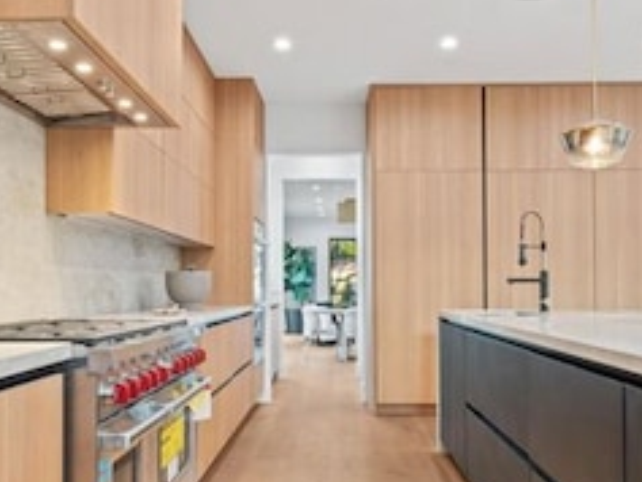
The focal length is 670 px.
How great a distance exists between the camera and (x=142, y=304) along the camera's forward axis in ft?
15.2

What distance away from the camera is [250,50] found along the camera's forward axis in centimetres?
544

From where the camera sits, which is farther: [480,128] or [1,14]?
[480,128]

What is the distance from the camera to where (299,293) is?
15.5m

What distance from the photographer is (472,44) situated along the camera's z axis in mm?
5390

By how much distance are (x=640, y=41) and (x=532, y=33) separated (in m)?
0.96

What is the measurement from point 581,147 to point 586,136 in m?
0.08

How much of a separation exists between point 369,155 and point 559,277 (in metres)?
2.08

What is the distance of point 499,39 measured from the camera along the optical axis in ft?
17.3

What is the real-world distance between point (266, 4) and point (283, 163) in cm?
290

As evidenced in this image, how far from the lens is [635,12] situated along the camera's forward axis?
4808mm

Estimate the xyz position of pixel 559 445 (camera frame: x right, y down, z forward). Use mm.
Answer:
(740, 642, 2053)

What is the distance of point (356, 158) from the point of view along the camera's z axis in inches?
276

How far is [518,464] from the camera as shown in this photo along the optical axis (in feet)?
8.27

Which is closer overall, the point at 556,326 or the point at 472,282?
the point at 556,326

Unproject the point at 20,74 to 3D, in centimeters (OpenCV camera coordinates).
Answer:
(-109, -59, 246)

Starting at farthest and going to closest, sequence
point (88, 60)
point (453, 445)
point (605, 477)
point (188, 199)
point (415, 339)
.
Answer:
1. point (415, 339)
2. point (188, 199)
3. point (453, 445)
4. point (88, 60)
5. point (605, 477)

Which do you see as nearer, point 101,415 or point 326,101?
point 101,415

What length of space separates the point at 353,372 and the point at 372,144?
11.9 feet

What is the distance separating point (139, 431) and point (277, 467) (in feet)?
7.25

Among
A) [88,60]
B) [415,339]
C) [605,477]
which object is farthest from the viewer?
[415,339]

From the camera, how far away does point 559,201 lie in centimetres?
621

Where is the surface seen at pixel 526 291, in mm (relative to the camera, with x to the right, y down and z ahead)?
(1894, 484, 6164)
